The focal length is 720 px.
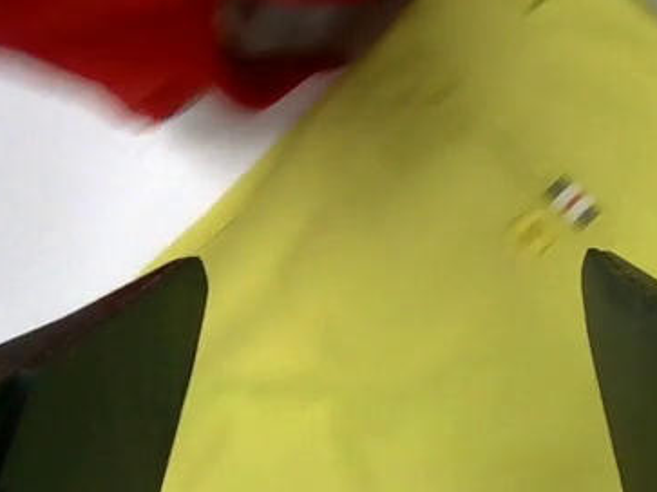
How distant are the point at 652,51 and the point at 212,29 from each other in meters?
0.158

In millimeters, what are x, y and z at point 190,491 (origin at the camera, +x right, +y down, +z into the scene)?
(-67, 121, 380)

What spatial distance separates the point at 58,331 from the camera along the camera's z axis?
109 millimetres

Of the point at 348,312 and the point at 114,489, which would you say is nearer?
the point at 114,489

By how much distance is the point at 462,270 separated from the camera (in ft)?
0.942

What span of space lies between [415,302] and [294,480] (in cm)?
10.7

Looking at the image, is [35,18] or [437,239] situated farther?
[437,239]

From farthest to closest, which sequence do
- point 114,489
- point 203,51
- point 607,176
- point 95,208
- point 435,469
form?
point 95,208
point 435,469
point 607,176
point 203,51
point 114,489

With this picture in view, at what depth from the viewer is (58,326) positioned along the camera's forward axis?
0.112 metres

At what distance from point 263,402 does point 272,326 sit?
1.43 inches

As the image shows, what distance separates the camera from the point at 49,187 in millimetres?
456

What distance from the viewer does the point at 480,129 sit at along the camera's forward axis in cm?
27.5

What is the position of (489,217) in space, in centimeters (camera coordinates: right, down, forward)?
(6.4, -1.1, 27.8)

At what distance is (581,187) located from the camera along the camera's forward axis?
26.1 centimetres

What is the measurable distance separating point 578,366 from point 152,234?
0.244 m

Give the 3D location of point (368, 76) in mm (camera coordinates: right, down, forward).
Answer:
(17, -71, 295)

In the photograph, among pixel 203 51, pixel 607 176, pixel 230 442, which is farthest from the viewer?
pixel 230 442

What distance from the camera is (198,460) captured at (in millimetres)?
375

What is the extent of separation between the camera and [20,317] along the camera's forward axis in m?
0.480

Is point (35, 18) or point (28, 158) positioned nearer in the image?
point (35, 18)

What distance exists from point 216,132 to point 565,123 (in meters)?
0.190

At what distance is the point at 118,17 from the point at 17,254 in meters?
0.329

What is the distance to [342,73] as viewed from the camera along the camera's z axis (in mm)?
309
